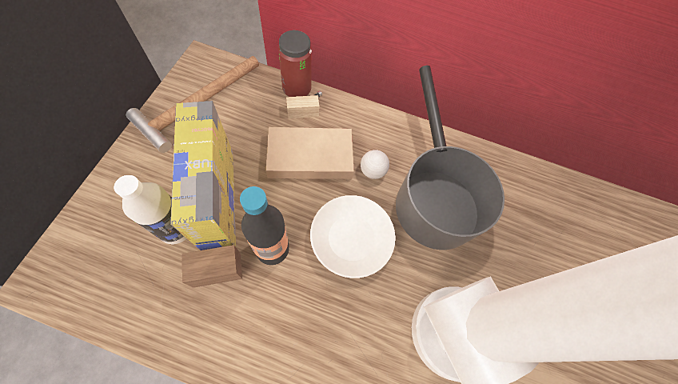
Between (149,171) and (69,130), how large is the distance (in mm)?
316

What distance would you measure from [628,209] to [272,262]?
72.9 cm

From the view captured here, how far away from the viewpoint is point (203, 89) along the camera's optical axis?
0.70 meters

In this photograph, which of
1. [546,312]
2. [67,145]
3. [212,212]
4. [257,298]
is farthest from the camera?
[67,145]

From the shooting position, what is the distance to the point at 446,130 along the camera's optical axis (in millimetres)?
743

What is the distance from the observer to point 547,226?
667mm

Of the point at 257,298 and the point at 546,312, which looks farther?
the point at 257,298

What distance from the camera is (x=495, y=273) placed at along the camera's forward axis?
2.033 feet

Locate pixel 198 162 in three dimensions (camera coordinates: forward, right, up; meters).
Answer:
(0.489, -0.204, 0.044)

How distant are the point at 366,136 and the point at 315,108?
12.3cm

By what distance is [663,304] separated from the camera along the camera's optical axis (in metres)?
0.23

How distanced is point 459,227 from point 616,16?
23.68 inches

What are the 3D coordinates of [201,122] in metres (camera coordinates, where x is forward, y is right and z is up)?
(0.517, -0.212, 0.107)

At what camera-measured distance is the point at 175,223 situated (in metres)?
0.45

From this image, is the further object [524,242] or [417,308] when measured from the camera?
[524,242]

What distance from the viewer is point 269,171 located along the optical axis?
2.078ft

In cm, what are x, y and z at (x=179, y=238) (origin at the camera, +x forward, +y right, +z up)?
(57.9, -27.4, -7.9)

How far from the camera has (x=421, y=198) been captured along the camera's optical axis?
66.6 cm

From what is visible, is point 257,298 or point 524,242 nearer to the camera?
point 257,298

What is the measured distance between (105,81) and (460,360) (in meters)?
0.97

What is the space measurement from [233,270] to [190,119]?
242mm

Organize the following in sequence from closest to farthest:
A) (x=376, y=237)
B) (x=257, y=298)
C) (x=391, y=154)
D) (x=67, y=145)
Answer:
(x=257, y=298) < (x=376, y=237) < (x=391, y=154) < (x=67, y=145)

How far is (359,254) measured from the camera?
23.96 inches
